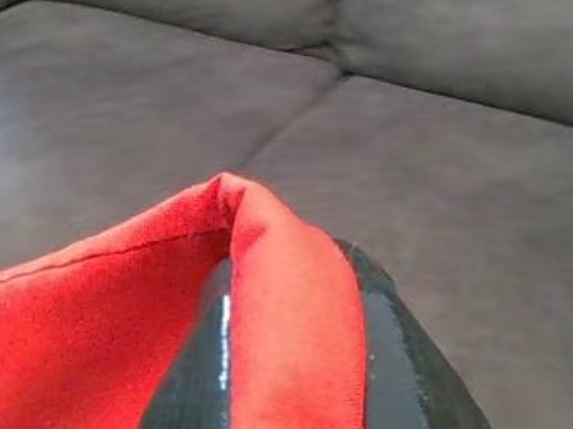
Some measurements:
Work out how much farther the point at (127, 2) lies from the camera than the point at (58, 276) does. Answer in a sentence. The point at (127, 2) sits 71.3 cm further back.
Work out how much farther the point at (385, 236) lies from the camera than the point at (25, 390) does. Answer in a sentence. The point at (385, 236) sits 40.3 cm further back.
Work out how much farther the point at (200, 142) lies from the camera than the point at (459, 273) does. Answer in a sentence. The point at (200, 142) sits 13.2 cm further back.
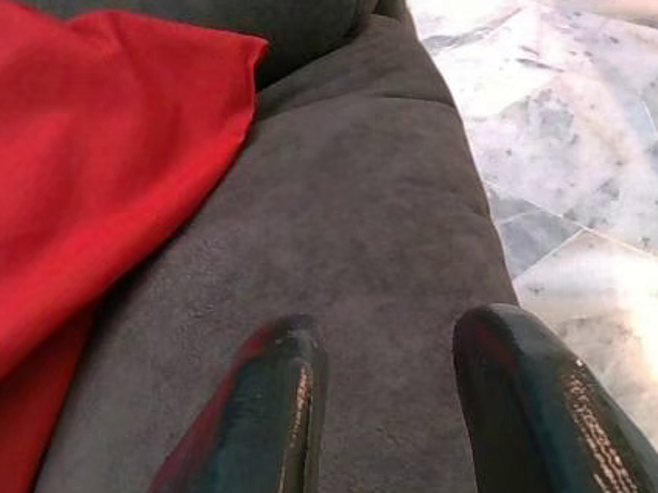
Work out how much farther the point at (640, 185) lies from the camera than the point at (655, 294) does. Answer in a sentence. The point at (640, 185) sits 19.8 cm further back.
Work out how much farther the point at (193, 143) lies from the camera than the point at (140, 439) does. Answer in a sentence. The point at (193, 143) sits 14.6 cm further back.
